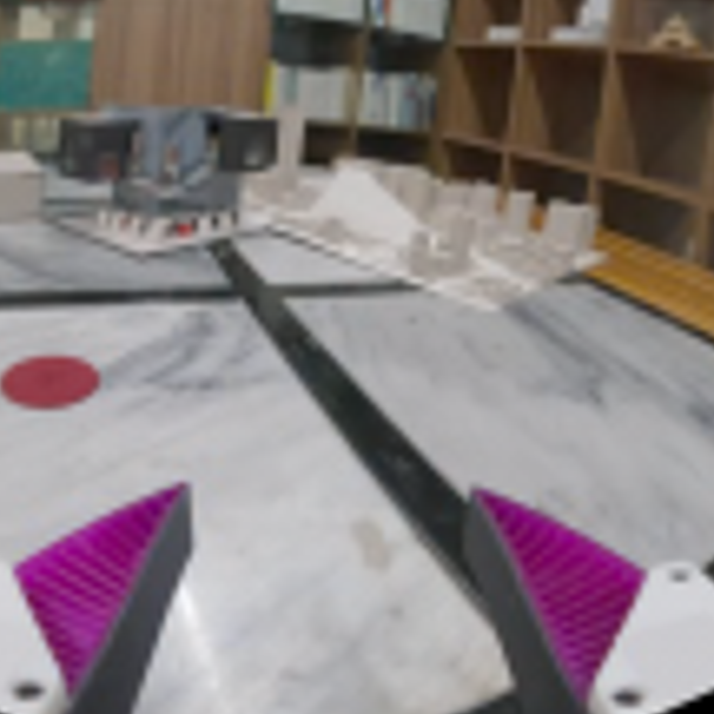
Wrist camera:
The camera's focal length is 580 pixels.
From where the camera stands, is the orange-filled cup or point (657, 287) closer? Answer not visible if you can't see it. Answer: not visible
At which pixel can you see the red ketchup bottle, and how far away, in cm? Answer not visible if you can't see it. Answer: not visible
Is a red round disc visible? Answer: Yes.
